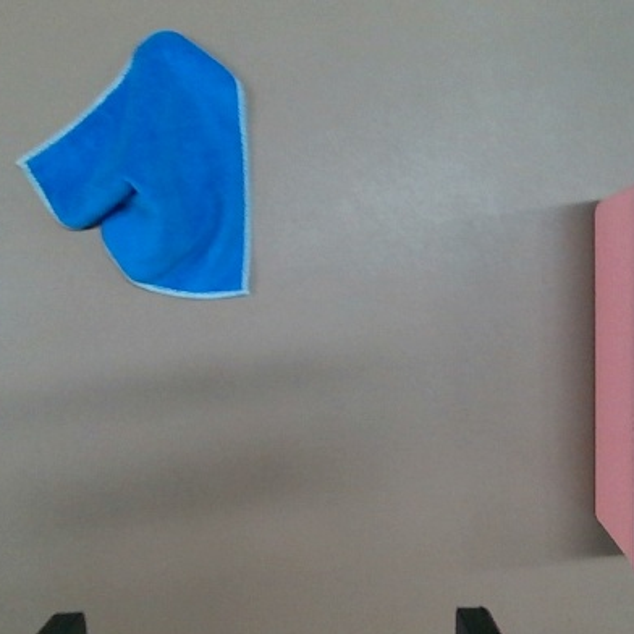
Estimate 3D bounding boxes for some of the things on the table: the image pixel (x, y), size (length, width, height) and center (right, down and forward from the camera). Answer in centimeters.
1. blue cloth: [157, 162]; [20.8, 19.3, 2.6]; [-12.6, -11.5, 56.1] cm

